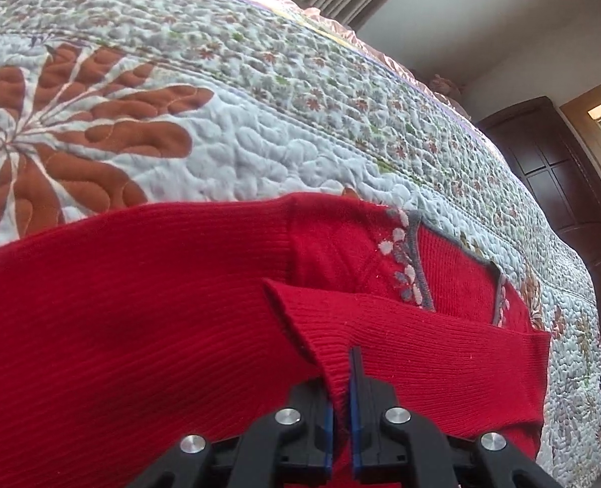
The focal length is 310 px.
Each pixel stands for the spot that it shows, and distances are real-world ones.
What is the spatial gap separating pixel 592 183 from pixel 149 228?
1.676 m

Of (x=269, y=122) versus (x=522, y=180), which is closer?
(x=269, y=122)

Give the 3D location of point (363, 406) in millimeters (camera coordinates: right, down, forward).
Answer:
(17, 47, 78)

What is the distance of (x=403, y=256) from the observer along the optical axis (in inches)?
9.01

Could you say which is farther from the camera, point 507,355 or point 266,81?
point 507,355

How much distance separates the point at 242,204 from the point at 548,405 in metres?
0.617

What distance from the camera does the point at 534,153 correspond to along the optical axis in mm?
1211

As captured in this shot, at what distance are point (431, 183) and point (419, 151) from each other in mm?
38

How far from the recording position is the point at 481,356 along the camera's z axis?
9.05 inches

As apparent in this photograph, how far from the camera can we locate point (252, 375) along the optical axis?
13.5 cm

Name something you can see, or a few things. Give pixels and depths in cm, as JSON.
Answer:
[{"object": "dark wooden cabinet", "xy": [567, 196], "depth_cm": 103.3}, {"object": "floral quilt", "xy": [190, 136], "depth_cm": 16.7}]

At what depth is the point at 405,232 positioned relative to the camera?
23.7cm

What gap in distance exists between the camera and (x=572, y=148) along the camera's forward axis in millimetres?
1057

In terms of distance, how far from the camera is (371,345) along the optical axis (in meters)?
0.163

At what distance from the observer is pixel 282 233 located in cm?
18.0

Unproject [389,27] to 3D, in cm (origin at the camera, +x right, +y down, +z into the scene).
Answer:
(45.6, -127.4, 140.9)

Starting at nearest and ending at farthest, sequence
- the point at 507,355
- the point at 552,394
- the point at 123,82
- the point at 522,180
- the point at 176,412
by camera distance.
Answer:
the point at 176,412, the point at 123,82, the point at 507,355, the point at 552,394, the point at 522,180

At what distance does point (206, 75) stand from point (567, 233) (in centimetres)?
148.8
